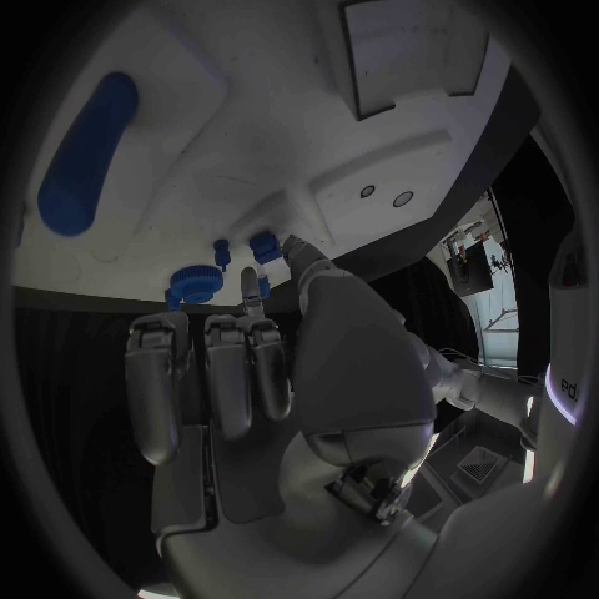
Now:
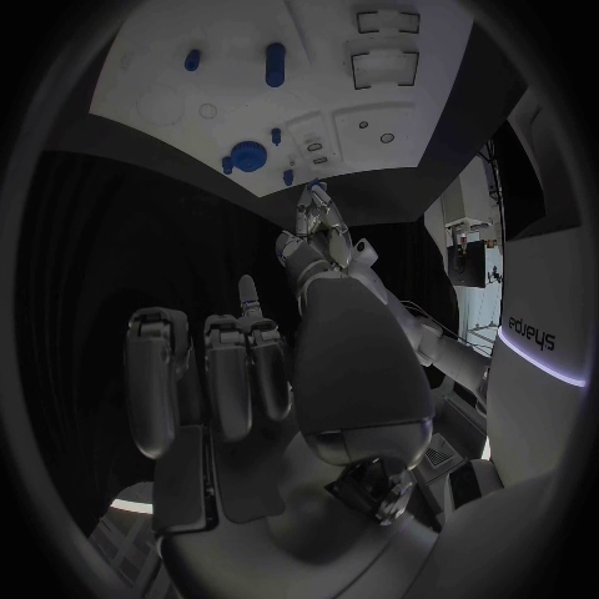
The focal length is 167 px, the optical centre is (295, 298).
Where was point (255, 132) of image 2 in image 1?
[193, 253]
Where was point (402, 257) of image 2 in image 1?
[406, 293]
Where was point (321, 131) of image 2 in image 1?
[294, 222]
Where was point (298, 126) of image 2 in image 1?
[253, 229]
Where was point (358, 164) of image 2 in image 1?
[357, 241]
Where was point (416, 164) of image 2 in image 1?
[431, 214]
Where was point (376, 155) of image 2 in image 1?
[382, 224]
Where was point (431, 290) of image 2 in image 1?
[441, 314]
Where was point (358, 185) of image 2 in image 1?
[357, 258]
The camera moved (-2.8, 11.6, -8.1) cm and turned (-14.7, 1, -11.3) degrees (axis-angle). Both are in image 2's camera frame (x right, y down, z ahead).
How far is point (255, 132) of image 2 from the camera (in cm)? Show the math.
Same point in image 1: (193, 253)
Lens distortion: too large to triangulate
Depth by eye ≈ 20.1 cm
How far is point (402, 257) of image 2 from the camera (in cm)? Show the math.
Same point in image 1: (406, 293)
Lens distortion: too large to triangulate
Depth by eye ≈ 116.4 cm
